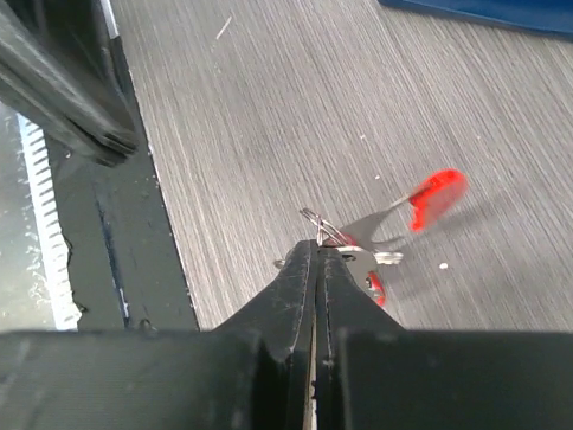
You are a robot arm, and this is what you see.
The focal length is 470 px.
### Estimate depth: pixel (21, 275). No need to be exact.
43 centimeters

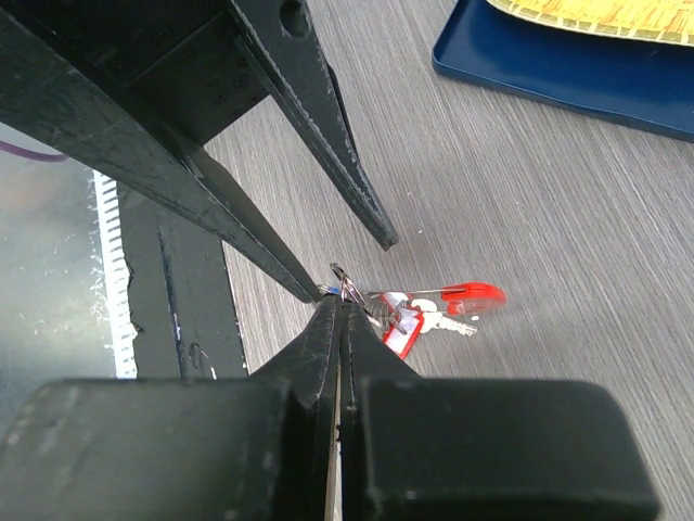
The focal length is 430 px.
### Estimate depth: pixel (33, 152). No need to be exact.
47 centimeters

